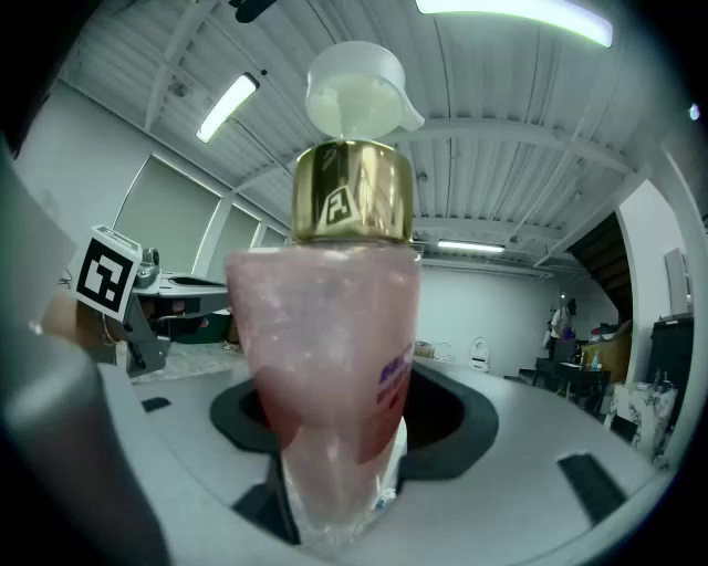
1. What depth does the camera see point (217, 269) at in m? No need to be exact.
The depth is 2.7 m.
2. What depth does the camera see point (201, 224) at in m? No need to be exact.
The depth is 2.3 m.
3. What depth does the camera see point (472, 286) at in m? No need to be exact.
The depth is 3.2 m.
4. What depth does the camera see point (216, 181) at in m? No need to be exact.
The depth is 2.2 m.
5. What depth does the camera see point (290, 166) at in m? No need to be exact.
The depth is 1.8 m.
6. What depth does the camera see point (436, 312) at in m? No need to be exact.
The depth is 3.4 m.
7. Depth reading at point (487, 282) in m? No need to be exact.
It's roughly 3.1 m from the lens.
